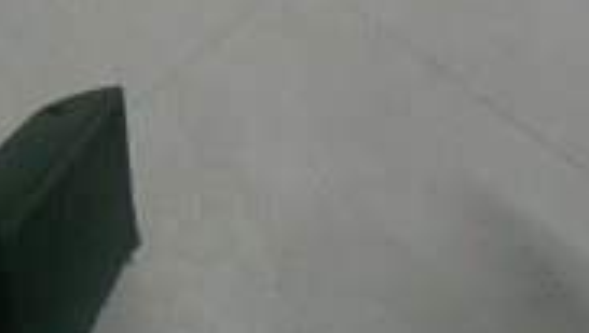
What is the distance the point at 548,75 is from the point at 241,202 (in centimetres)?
6.8

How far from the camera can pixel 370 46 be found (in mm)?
150

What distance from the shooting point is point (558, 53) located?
5.74 inches

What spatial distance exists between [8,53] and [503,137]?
10.8 centimetres

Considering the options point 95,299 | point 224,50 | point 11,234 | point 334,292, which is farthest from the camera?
point 224,50

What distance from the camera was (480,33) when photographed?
0.490 ft

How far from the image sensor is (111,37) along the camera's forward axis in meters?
0.16

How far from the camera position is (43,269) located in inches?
2.87

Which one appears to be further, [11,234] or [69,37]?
[69,37]

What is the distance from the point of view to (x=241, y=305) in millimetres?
128

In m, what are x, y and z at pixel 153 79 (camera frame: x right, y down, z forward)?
(-0.030, -0.019, 0.150)

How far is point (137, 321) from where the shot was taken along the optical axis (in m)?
0.13

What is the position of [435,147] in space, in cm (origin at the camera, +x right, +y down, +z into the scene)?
(2.8, -0.4, 13.8)

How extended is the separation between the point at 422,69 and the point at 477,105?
14mm

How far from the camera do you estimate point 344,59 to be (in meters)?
0.15

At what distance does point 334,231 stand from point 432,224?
18 mm

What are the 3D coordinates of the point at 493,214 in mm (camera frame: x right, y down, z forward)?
(37, 9, 132)

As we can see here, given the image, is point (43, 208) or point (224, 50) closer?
point (43, 208)

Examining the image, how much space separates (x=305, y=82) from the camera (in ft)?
0.48

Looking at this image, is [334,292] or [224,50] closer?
[334,292]

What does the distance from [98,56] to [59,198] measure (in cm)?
8.4

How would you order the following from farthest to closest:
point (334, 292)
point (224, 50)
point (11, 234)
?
point (224, 50) → point (334, 292) → point (11, 234)
